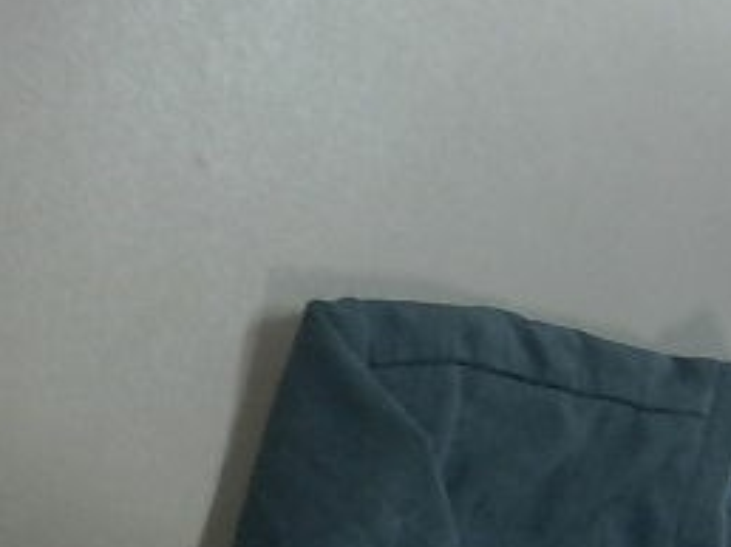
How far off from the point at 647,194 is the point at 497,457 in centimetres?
9.3

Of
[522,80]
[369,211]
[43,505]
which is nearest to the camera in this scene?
[43,505]

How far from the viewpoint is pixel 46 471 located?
232 millimetres

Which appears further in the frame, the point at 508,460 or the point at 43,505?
the point at 508,460

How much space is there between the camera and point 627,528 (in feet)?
1.088

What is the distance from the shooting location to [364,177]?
292 millimetres

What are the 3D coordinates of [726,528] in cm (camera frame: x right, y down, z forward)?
(9.7, 6.9, 36.0)

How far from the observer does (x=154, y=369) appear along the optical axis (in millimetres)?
250

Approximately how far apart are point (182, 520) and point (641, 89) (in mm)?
181

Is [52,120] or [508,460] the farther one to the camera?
[508,460]

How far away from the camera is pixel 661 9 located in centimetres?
37.1

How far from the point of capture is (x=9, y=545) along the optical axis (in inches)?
8.85

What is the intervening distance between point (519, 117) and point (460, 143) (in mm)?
22

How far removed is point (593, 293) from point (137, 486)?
14.4 centimetres

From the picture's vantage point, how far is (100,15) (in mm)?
249

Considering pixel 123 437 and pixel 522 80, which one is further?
pixel 522 80

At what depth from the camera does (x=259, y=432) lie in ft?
0.875

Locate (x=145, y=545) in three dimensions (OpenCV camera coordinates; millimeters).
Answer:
(-42, 52, 245)

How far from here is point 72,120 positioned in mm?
243

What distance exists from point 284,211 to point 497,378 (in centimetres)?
6.7

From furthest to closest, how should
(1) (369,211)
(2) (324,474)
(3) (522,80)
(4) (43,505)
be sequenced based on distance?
(3) (522,80) → (1) (369,211) → (2) (324,474) → (4) (43,505)

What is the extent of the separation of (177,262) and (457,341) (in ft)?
0.240

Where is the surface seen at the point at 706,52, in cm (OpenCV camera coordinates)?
(9.2, -5.9, 38.4)
